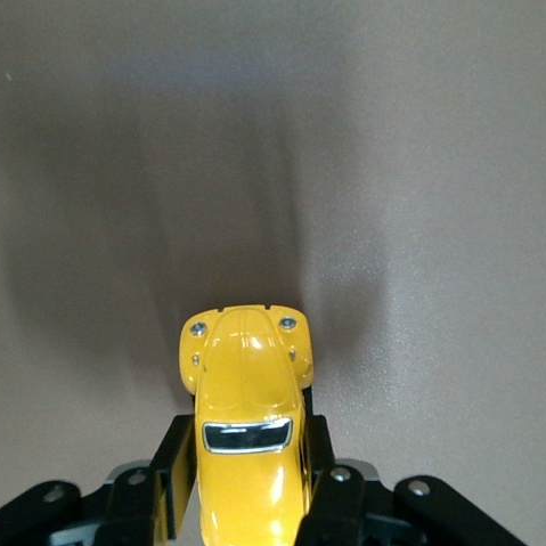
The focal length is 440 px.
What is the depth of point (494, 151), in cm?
15.7
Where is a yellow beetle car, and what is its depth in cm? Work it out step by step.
Pixel: (245, 356)
Opposite edges: (196, 426), (303, 426)
Apparent size = 303 - 196 = 107 px
Physical size ≈ 3.3 cm
Depth = focal length * physical size / apparent size = 440 * 3.3 / 107 = 13.6 cm
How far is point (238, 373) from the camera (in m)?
0.138
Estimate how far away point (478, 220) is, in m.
0.161
